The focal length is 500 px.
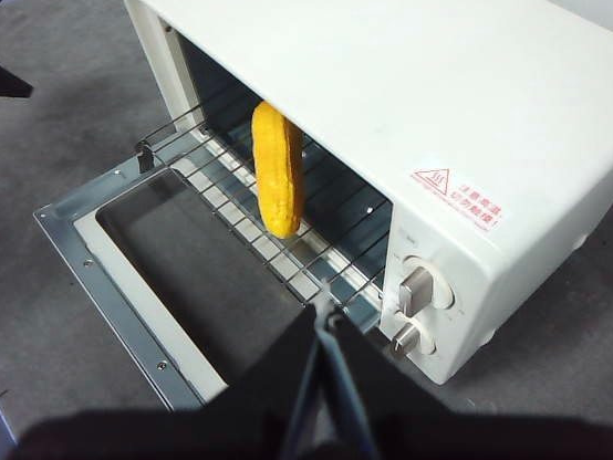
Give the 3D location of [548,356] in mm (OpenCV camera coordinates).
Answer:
(200, 105, 411)

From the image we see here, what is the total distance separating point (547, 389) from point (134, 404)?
0.331m

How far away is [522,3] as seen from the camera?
34.1 centimetres

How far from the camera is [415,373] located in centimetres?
40.9

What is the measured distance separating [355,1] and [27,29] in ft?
1.829

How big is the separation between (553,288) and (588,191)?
0.214m

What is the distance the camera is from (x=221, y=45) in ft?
1.100

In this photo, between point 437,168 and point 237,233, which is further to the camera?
point 237,233

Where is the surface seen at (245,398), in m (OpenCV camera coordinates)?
(-0.010, 0.028, 0.083)

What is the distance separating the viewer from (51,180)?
544mm

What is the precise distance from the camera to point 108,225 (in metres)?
0.494

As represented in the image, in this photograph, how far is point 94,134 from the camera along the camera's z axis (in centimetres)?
57.9

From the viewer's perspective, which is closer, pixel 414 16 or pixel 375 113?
pixel 375 113

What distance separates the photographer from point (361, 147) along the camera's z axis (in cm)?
27.7

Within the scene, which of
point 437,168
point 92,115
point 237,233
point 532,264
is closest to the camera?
point 437,168

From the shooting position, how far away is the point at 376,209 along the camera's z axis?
47.1 cm

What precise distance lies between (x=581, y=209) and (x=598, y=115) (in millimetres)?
55

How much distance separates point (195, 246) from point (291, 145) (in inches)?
6.41

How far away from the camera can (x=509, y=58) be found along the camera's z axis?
12.20 inches

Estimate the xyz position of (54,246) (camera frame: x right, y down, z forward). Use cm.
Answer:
(-22.2, 1.4, 45.2)

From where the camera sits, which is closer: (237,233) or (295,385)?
(295,385)

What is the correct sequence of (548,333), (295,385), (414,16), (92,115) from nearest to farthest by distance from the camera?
(295,385) < (414,16) < (548,333) < (92,115)

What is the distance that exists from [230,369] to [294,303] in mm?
79
